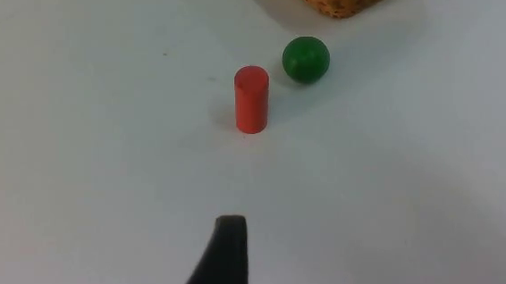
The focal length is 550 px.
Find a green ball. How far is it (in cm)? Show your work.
Pixel: (306, 59)
Edge pixels: (282, 60), (329, 60)
Span in the image = 329 - 282 = 47 px
Real span ≈ 4.3 cm
Depth = focal length · real span / span in the image = 550 · 4.3 / 47 = 50.3 cm
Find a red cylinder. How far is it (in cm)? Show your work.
Pixel: (252, 79)
Edge pixels: (235, 100), (267, 100)
Span in the image = 267 - 235 = 32 px
Real span ≈ 2.8 cm
Depth = focal length · real span / span in the image = 550 · 2.8 / 32 = 48.1 cm
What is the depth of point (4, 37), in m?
0.593
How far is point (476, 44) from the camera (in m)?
0.552
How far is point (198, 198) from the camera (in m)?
0.455
